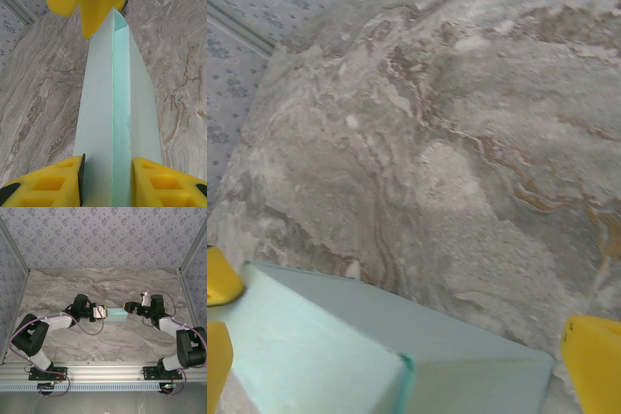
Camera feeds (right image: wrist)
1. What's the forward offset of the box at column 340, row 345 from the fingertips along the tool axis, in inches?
0.5 inches
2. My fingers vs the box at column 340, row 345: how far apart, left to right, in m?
0.018 metres left
